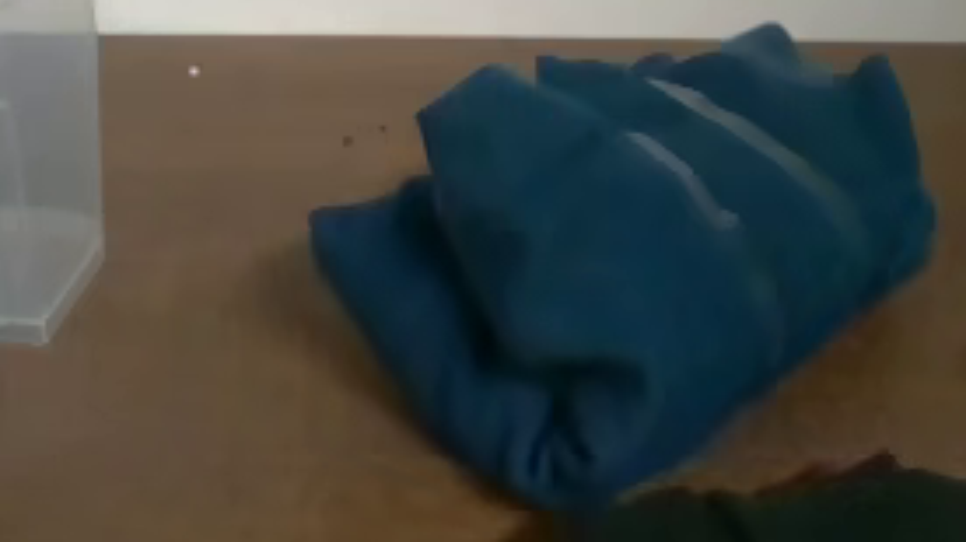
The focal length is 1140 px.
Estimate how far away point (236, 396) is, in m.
0.37
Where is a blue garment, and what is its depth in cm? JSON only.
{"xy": [666, 208], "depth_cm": 30.5}
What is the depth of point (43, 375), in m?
0.38
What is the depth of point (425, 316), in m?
0.33
